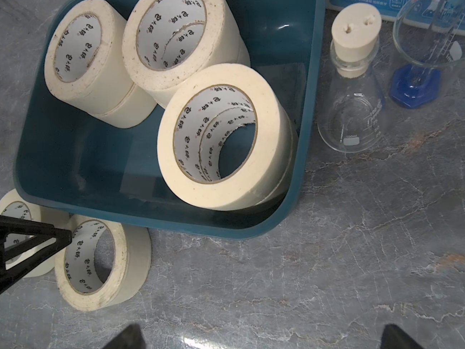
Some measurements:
Suppose a caption reads 'the tape appears on the right side of the carried roll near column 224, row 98'. Is the caption in error?
yes
If the tape were knocked directly away from the carried roll, would it slide toward the left or right edge of the picture?
left
Because of the dark teal storage box near column 86, row 169, which side of the frame is the risky lane, right or left?
left
If a grayscale depth render shows close things white and distant things black, which would be blacker, the carried roll or the tape?
the tape
